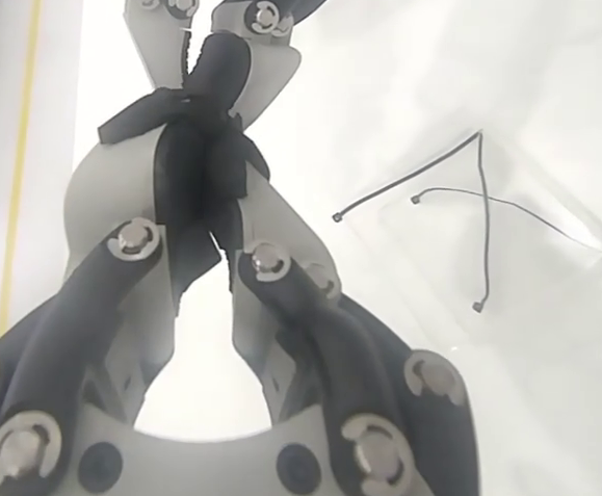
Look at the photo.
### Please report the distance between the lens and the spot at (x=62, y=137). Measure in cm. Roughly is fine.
178

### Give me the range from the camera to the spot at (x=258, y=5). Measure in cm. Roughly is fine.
13

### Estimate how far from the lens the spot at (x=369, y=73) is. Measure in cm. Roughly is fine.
32

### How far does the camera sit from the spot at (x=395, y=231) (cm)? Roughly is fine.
32

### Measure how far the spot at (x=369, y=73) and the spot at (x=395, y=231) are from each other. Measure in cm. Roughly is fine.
11

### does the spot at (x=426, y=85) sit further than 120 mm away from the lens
Yep

